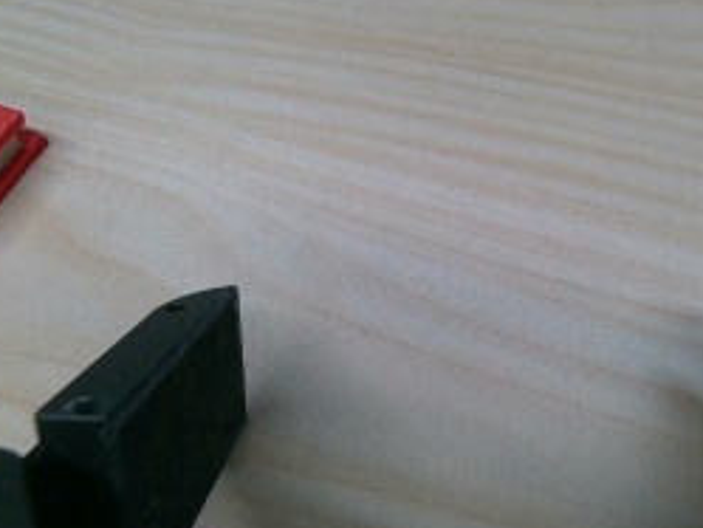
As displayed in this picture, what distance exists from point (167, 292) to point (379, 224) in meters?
0.041

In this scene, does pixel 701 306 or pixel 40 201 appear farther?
pixel 40 201

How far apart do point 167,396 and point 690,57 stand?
13.6cm

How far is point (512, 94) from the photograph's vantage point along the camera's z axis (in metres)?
0.135

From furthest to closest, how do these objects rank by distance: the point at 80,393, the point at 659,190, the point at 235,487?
the point at 659,190 > the point at 235,487 > the point at 80,393

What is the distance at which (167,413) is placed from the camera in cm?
6.9

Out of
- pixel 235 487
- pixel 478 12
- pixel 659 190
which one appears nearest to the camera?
pixel 235 487

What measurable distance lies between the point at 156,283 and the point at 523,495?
0.075 metres

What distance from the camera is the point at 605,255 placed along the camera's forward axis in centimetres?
11.3

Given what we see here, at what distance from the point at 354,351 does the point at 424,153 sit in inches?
1.82

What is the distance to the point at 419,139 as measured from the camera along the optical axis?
0.430 feet

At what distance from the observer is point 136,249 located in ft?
0.404

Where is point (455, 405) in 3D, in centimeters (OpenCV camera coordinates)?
(1.8, 2.4, 10.1)

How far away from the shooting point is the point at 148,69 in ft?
0.487

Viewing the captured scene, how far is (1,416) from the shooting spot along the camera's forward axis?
0.108 meters

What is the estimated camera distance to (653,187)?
12.0 cm

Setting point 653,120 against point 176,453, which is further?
point 653,120

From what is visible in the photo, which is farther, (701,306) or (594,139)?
(594,139)

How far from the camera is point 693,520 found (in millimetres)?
88

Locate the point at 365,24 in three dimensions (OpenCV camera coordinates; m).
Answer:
(0.004, -0.058, 0.151)

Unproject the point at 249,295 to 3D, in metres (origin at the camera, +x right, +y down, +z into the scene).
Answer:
(-0.018, 0.006, 0.116)

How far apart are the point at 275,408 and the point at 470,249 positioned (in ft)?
0.151
